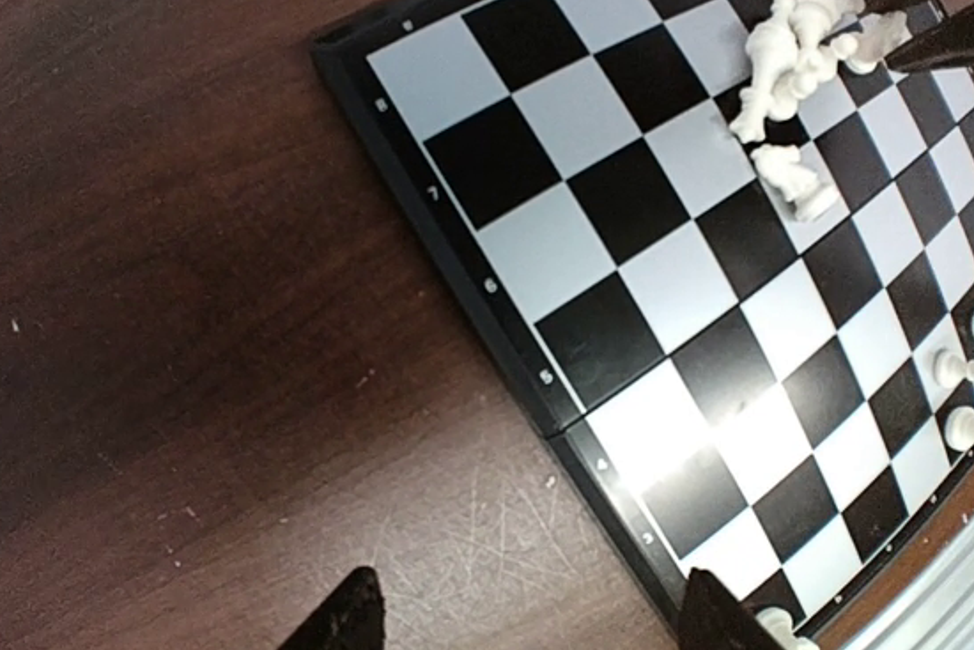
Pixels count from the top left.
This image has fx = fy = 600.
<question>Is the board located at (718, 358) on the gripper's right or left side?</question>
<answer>right</answer>
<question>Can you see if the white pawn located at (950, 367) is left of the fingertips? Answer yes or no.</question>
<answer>no</answer>
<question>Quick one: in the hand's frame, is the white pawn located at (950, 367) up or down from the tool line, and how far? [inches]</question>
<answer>1.1 in down</answer>
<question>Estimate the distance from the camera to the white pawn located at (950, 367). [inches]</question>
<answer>8.1 in</answer>
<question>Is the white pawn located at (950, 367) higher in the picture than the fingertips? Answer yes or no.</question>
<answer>yes</answer>
